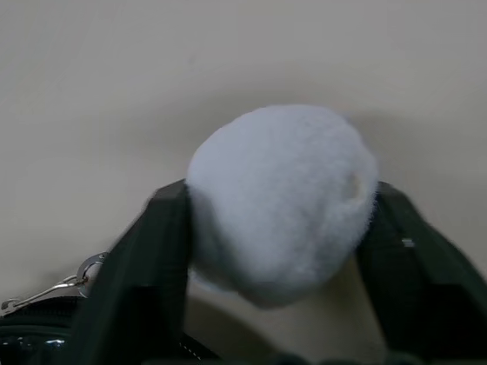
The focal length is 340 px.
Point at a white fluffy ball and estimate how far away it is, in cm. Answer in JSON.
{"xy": [277, 195], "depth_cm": 7.2}
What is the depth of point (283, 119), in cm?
8.2
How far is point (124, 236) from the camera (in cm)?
7.2
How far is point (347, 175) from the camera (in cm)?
7.5
